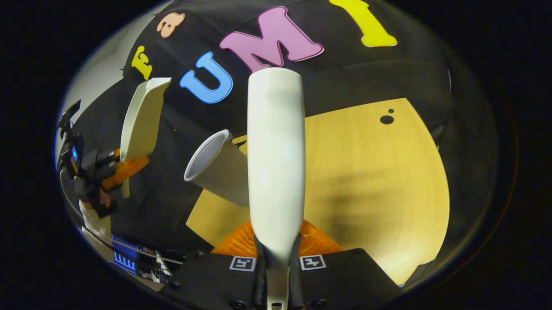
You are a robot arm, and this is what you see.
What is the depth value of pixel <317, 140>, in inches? Somewhere near 20.6 in.
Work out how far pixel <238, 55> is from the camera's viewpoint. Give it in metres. It's roughly 0.440 m from the lens.
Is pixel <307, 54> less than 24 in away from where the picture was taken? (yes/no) yes
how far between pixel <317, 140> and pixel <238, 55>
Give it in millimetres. They're about 485 mm apart.
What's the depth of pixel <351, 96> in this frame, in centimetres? Pixel <351, 96> sits about 49.0 cm away.
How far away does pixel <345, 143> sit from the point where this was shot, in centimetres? Around 43.8 cm.
